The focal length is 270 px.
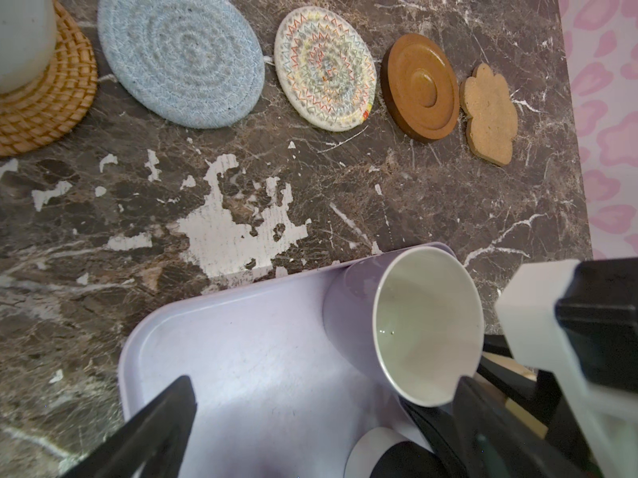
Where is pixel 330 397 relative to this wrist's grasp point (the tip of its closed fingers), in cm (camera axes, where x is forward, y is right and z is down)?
(13.3, 1.0, 7.5)

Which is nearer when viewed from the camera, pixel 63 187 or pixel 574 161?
pixel 63 187

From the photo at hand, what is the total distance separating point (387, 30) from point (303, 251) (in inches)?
9.69

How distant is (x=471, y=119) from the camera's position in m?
0.333

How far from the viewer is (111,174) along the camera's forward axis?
0.568 feet

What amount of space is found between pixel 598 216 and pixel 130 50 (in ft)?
2.501

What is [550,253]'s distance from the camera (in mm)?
410

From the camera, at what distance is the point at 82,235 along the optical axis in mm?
165

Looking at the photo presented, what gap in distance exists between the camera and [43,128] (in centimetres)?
15.6

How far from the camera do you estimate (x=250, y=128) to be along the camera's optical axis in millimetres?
215

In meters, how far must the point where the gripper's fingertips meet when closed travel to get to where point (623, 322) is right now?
0.091

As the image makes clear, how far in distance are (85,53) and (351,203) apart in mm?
210

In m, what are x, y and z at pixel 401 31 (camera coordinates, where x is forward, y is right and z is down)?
(0.297, 0.092, -0.217)

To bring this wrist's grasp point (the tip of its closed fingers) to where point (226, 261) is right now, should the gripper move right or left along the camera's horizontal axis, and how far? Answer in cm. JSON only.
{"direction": "left", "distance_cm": 6.9}

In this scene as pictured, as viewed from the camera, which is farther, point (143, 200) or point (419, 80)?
point (419, 80)

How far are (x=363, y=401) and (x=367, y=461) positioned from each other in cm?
4.0

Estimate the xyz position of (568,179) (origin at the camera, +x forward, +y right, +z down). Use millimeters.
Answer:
(453, 428, -95)

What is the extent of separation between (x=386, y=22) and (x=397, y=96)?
8.4cm

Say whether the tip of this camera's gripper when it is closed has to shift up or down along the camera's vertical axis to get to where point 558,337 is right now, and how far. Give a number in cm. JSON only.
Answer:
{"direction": "up", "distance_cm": 2.2}

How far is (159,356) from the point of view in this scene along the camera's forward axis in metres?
0.174

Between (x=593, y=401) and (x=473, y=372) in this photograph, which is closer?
(x=593, y=401)

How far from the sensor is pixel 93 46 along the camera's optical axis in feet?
0.569

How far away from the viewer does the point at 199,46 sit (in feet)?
0.641

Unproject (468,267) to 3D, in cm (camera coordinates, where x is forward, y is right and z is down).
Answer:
(32.1, 18.0, 3.2)

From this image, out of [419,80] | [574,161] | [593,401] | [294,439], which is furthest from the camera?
[574,161]

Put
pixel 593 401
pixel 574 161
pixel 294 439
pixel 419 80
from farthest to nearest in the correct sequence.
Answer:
1. pixel 574 161
2. pixel 419 80
3. pixel 294 439
4. pixel 593 401

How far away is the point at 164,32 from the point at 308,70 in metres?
0.108
